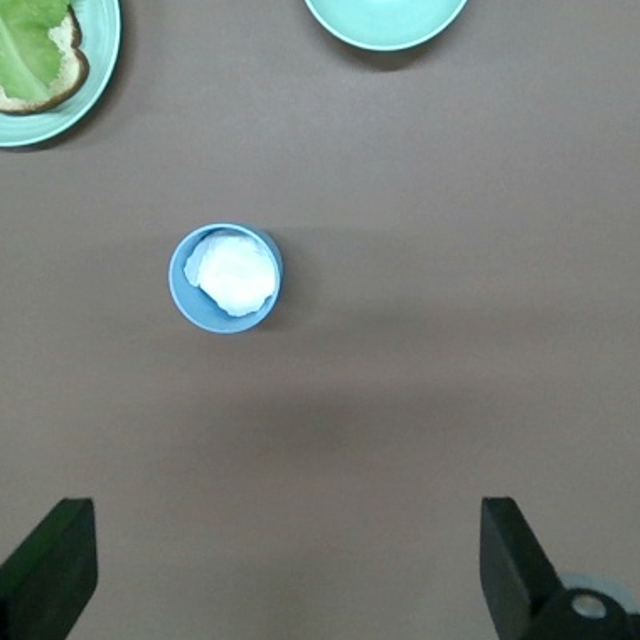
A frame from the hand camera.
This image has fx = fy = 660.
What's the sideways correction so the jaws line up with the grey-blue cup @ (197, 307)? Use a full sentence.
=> The left-right offset of the grey-blue cup @ (197, 307) with respect to the end effector is 9.6 cm to the left.
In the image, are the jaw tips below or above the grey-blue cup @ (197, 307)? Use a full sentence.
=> The jaw tips appear below the grey-blue cup @ (197, 307) in the image.
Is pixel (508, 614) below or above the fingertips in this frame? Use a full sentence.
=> In the frame, pixel (508, 614) is below the fingertips.
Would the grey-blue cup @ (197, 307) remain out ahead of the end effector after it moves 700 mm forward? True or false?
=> False.
